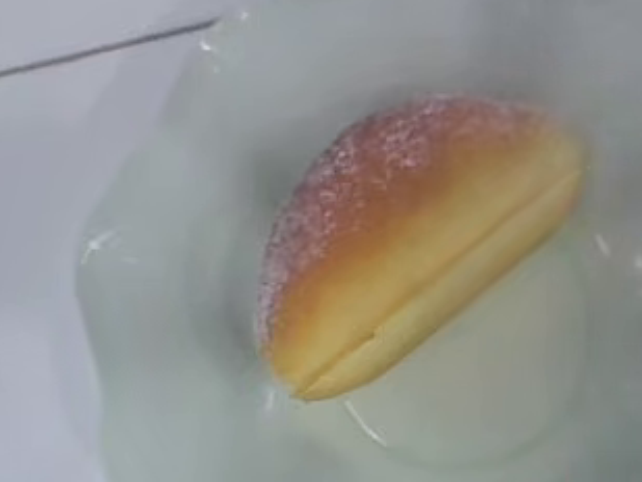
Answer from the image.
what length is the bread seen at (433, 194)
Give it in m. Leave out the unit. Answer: 0.108
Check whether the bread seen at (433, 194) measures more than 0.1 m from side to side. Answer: No
